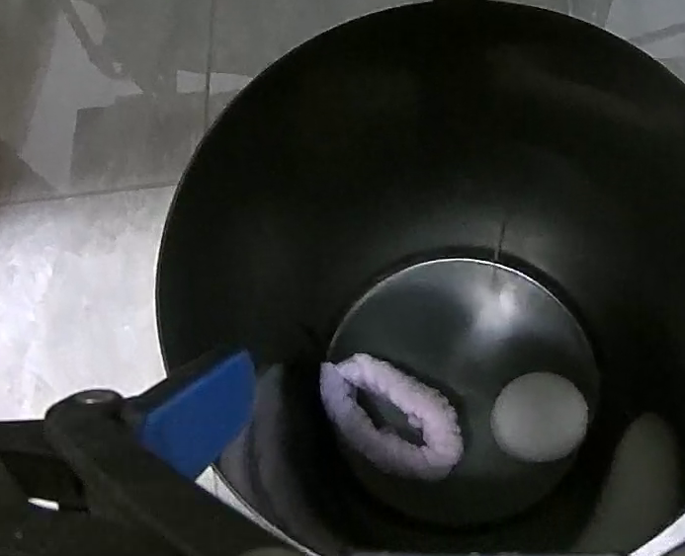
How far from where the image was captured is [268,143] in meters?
0.28

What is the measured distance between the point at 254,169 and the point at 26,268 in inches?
14.39

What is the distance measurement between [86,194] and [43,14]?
21.0cm

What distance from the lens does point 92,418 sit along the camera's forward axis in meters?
0.10

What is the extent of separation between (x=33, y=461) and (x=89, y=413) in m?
0.01

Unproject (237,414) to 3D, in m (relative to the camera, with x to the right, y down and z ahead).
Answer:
(-0.020, 0.025, 0.135)

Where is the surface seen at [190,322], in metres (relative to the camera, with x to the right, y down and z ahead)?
(-0.054, 0.017, 0.260)

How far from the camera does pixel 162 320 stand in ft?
0.81

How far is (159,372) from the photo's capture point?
526 millimetres

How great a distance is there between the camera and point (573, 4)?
22.62 inches

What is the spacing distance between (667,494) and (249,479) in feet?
0.44

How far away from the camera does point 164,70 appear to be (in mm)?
605

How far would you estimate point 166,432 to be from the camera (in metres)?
0.11

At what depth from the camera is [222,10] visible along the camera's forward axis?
617 mm

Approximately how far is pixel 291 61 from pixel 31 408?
389 mm

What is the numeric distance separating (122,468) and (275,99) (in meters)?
0.21

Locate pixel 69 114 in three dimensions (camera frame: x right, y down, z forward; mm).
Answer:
(-243, -133, 606)

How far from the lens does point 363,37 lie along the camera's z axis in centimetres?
27.6
